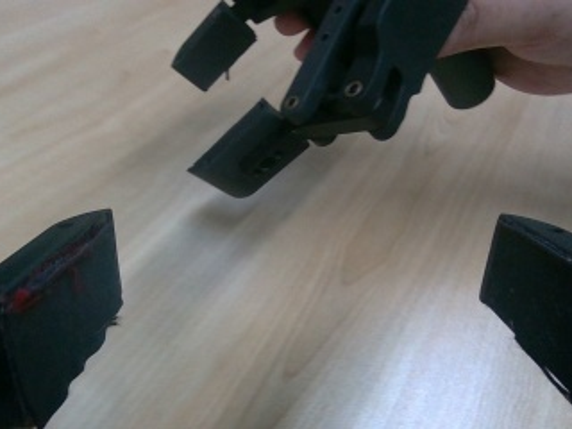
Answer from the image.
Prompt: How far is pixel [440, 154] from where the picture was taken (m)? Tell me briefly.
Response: Along the camera's viewing axis, pixel [440, 154] is 0.285 m out.

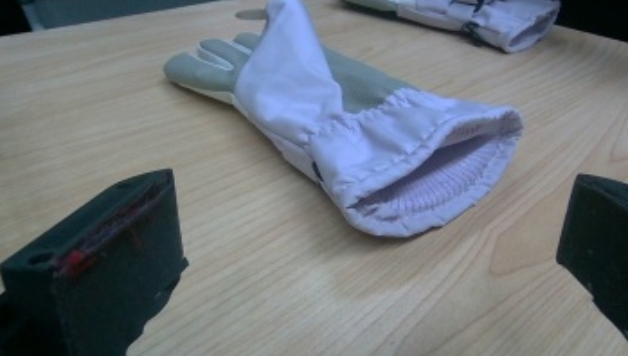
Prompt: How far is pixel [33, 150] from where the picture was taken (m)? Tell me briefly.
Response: Along the camera's viewing axis, pixel [33, 150] is 0.235 m out.

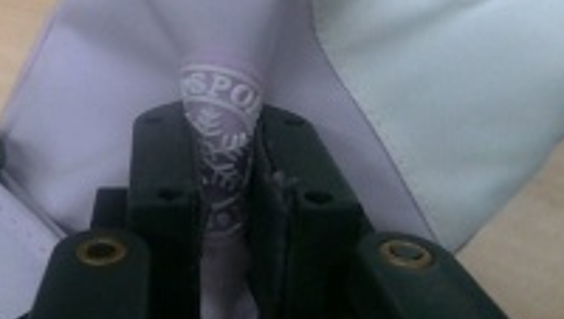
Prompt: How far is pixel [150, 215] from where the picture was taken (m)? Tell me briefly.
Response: Along the camera's viewing axis, pixel [150, 215] is 0.075 m out.

